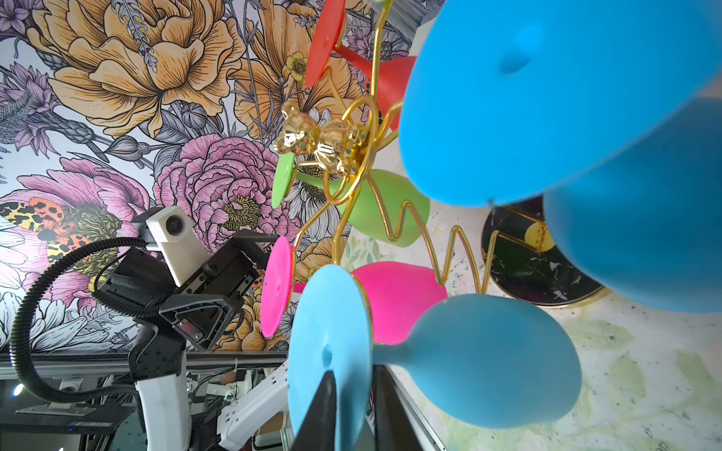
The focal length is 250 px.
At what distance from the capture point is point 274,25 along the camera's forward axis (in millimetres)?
577

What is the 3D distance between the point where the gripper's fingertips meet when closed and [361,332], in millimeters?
17

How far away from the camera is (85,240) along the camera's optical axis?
552 millimetres

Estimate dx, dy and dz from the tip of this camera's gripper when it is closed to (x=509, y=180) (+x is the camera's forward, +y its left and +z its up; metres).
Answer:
(-0.044, -0.032, 0.061)

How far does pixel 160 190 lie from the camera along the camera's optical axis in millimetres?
580

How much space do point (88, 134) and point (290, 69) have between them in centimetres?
43.5

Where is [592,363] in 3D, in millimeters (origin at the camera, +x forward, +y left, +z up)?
(260, -246, -120)

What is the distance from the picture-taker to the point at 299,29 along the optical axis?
599mm

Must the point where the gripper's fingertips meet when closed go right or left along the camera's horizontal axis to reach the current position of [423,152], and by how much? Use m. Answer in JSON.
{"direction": "right", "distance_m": 0.022}

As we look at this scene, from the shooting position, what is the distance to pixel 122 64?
493 mm

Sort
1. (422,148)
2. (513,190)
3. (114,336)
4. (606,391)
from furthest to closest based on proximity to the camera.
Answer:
1. (114,336)
2. (606,391)
3. (422,148)
4. (513,190)

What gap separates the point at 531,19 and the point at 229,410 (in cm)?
62.8

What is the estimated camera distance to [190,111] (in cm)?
56.0

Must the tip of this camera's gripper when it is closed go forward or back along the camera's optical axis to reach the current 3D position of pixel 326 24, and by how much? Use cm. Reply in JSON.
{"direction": "forward", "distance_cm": 11.7}

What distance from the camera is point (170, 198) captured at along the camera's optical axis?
1.947 ft

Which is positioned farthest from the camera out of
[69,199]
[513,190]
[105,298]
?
[69,199]

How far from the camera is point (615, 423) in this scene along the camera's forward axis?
23.8cm

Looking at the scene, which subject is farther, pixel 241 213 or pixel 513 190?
pixel 241 213

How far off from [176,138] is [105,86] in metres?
0.131

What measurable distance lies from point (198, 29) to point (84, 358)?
0.758 metres

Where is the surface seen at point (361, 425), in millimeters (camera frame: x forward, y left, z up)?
(80, -3, -55)

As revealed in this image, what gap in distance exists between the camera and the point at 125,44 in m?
0.487

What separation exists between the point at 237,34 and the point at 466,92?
0.681m

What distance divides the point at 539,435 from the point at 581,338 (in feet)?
0.376

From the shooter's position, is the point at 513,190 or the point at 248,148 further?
the point at 248,148

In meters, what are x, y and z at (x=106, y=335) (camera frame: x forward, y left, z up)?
(0.625, 0.614, -0.223)

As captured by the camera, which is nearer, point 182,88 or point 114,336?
point 182,88
